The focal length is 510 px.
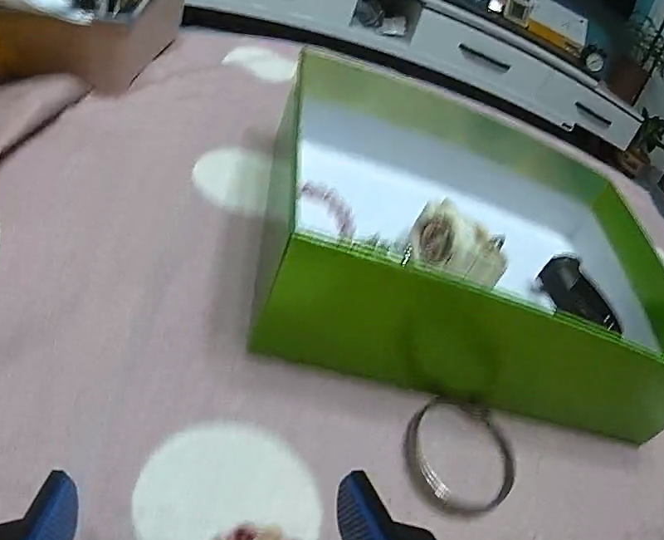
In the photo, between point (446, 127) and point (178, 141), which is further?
point (446, 127)

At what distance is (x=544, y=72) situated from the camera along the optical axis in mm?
1872

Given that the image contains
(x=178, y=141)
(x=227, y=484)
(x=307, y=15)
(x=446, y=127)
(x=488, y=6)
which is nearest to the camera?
(x=227, y=484)

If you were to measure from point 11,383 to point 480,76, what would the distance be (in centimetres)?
204.8

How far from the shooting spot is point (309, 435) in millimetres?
206

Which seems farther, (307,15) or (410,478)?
(307,15)

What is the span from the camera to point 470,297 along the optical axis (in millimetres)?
196

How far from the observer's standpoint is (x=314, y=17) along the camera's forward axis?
5.560 feet

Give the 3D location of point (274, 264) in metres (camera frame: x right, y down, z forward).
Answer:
(-0.023, -0.002, 0.201)

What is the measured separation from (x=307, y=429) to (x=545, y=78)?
6.934ft

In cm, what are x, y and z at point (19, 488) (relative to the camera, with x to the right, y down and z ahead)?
(-10.9, 7.6, 14.3)

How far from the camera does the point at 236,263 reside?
0.857 ft

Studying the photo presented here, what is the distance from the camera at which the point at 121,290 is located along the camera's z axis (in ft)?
0.732

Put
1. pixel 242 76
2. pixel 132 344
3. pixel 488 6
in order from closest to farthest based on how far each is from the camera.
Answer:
pixel 132 344 < pixel 242 76 < pixel 488 6

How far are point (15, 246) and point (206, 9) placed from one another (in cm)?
171.4

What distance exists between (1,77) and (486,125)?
352 millimetres

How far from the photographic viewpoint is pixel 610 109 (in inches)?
78.32

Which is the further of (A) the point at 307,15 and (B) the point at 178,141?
(A) the point at 307,15

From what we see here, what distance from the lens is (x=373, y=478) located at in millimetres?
202

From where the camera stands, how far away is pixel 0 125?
258 mm

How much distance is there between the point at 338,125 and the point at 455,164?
95 mm

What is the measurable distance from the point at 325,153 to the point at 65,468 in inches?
11.03

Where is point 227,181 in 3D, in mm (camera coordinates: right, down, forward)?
(-63, -56, 309)
